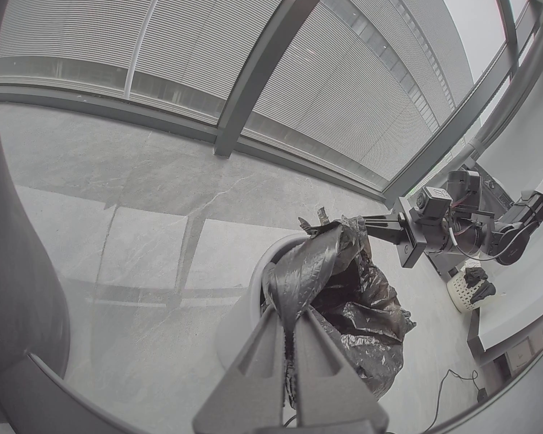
the point at (x=437, y=131) z distance from camera (mm) = 1009
lens-to-point at (x=281, y=200) distance (mm) = 722
depth at the point at (x=322, y=248) (mm) = 90
point-to-point distance the point at (x=121, y=272)–the point at (x=296, y=184) (mm) = 755
lens-to-point at (x=121, y=272) distance (mm) = 299
distance the point at (x=389, y=185) to the point at (x=281, y=200) (mm) = 1169
